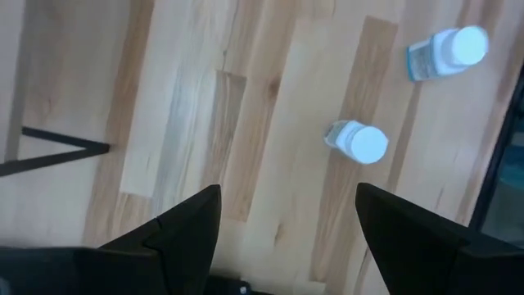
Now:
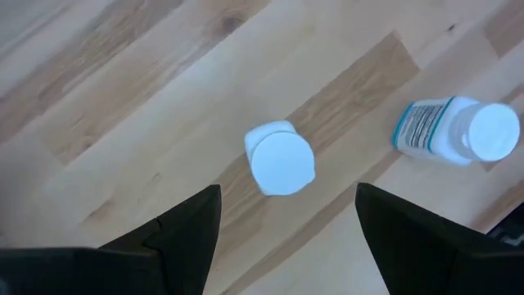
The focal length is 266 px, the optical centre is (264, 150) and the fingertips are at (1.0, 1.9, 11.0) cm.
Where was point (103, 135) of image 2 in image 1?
[253, 194]
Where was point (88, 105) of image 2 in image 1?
[236, 184]
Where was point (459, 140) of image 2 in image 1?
[451, 61]
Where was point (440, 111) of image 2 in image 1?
[429, 49]
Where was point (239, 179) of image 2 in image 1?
[338, 167]
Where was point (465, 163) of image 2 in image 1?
[464, 68]
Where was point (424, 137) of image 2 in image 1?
[429, 69]
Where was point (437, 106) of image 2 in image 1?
[426, 46]
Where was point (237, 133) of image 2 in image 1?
[318, 142]
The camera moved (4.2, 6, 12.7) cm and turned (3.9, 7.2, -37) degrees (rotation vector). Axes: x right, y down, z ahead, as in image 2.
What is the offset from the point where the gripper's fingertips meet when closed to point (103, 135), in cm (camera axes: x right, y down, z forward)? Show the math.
Match in image 1: (253, 194)
Lens distortion: small
Without the rotation = (253, 194) rotated by (-3.9, -7.2, 37) degrees = (190, 186)
Disparity in x = 190 − 103 = 87 px
Pixels from centre = 190 − 264 = -74 px
Depth = (focal length × move right − pixels from centre × move ahead) / disparity = (266 × 4.2 − (-74) × 12.7) / 87 = (1117.2 − (-939.8)) / 87 = 2057 / 87 = 23.6 cm
Right of the camera ≈ -14.4 cm
Down from the camera ≈ -1.3 cm
From the fingertips = (right, down, depth) − fingertips = (-14.4, -1.3, 23.6) − (1.0, 1.9, 11.0) = (-15.4, -3.2, 12.6) cm
Between the fingers? no
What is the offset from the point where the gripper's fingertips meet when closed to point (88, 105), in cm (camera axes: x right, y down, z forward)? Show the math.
Match in image 1: (236, 184)
Lens distortion: small
Without the rotation = (236, 184) rotated by (-3.9, -7.2, 37) degrees = (182, 167)
Disparity in x = 182 − 88 = 94 px
Pixels from centre = 182 − 264 = -82 px
Depth = (focal length × move right − pixels from centre × move ahead) / disparity = (266 × 4.2 − (-82) × 12.7) / 94 = (1117.2 − (-1041.4)) / 94 = 2158.6 / 94 = 23.0 cm
Right of the camera ≈ -15.4 cm
Down from the camera ≈ -3.9 cm
From the fingertips = (right, down, depth) − fingertips = (-15.4, -3.9, 23.0) − (1.0, 1.9, 11.0) = (-16.4, -5.8, 12.0) cm
Between the fingers? no
